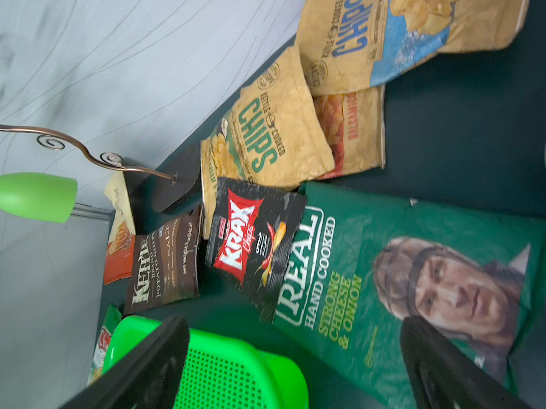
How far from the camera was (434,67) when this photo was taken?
10.21 inches

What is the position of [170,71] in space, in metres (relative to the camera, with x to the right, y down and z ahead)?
(-0.207, -0.255, 0.480)

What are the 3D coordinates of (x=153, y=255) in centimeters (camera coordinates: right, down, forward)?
(-27.1, 10.9, 55.1)

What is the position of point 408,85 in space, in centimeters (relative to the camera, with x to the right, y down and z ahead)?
(17.2, -14.1, 27.5)

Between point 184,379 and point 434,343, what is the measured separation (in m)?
0.405

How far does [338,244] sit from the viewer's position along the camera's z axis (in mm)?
267

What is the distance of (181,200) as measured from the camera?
54.5 centimetres

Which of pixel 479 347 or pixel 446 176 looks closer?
pixel 479 347

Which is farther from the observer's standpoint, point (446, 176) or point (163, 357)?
point (446, 176)

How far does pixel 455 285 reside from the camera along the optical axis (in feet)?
0.649

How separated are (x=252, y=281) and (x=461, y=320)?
0.815ft

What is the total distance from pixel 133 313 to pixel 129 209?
0.242m

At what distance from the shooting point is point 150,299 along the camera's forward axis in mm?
530

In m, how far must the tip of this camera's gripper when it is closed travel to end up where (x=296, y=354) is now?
0.239

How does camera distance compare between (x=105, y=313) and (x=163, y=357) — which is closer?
(x=163, y=357)

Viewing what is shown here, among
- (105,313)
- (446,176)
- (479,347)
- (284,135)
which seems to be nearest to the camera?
(479,347)

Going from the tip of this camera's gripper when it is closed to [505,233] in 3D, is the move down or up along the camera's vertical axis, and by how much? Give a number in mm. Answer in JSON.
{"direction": "up", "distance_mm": 25}

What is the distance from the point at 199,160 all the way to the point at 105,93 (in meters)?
0.226

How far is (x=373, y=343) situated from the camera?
0.743ft

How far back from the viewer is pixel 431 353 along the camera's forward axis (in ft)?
0.237

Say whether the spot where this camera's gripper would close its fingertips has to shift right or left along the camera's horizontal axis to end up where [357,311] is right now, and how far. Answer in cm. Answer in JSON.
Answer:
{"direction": "right", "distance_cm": 8.3}

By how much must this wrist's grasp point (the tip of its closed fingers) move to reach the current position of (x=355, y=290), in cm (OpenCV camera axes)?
(8.2, 3.9, 15.0)

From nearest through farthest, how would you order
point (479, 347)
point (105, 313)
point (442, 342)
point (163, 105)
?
1. point (442, 342)
2. point (479, 347)
3. point (163, 105)
4. point (105, 313)

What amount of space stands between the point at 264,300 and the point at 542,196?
0.991 ft

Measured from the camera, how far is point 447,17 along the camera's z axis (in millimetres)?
236

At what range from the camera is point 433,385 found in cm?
7.6

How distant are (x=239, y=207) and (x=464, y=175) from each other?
0.999ft
